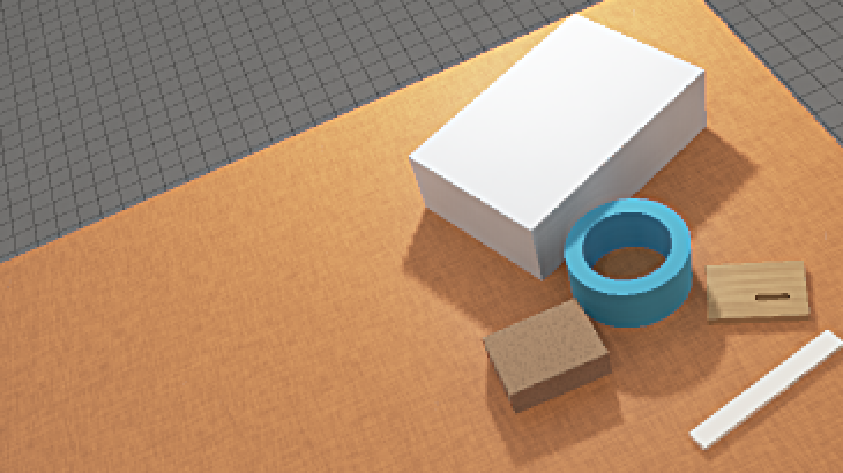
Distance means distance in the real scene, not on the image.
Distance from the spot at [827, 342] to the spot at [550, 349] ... 22.1cm
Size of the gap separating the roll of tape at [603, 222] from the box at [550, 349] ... 0.6cm
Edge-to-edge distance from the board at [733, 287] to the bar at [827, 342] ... 1.8cm
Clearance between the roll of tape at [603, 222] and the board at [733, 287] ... 1.2cm
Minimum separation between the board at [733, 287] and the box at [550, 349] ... 9.2cm
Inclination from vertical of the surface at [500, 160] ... 90 degrees
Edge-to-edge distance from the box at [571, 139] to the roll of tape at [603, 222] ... 0.9cm
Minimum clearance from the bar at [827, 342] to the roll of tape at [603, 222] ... 10.0cm
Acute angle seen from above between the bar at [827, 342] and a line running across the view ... 33 degrees
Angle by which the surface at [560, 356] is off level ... 1 degree
